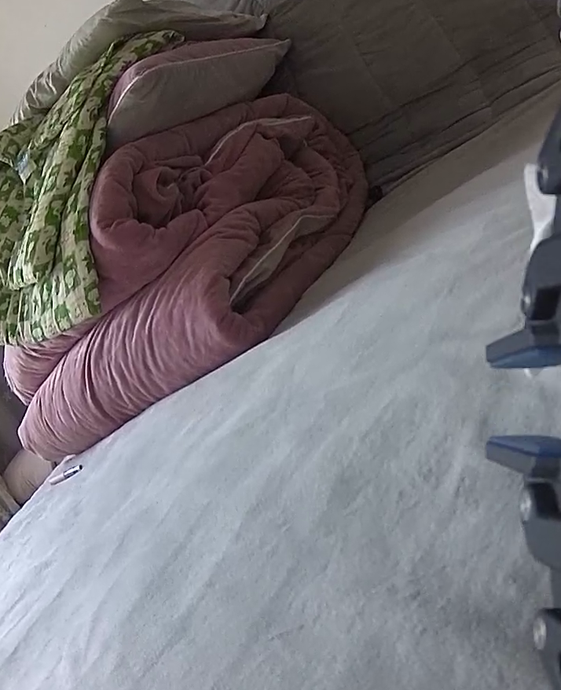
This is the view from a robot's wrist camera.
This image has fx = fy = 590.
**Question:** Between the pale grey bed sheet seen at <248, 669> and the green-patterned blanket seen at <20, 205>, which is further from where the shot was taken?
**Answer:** the green-patterned blanket

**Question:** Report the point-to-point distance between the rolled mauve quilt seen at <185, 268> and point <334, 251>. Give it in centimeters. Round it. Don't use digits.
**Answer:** twenty-two centimetres

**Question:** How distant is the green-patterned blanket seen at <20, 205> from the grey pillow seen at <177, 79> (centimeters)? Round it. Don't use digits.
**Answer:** thirty-two centimetres

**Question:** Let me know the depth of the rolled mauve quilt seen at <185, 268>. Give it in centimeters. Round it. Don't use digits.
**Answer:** sixty-seven centimetres

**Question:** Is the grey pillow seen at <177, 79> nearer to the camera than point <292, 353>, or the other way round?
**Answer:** point <292, 353>

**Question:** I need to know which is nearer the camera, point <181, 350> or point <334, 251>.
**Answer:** point <181, 350>

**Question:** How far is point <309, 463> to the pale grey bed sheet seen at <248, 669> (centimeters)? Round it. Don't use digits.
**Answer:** twelve centimetres

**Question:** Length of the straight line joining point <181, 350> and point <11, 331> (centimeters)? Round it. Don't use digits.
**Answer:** thirty-two centimetres

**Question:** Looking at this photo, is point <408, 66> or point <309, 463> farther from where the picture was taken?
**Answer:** point <408, 66>

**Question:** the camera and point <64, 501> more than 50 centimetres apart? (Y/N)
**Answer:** Y

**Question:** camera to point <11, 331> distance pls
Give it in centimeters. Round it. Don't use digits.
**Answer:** eighty-one centimetres

